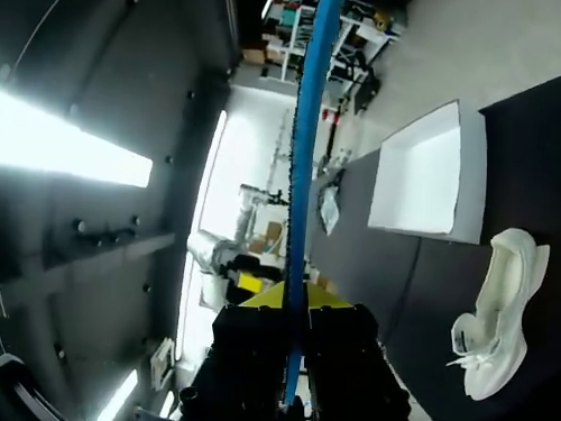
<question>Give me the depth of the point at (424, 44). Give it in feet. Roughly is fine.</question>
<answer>6</answer>
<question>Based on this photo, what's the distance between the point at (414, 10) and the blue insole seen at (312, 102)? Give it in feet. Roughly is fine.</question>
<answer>11</answer>
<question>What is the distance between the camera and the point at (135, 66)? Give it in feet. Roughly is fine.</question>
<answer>8</answer>
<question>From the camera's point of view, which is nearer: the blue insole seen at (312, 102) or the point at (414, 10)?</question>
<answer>blue insole seen at (312, 102)</answer>
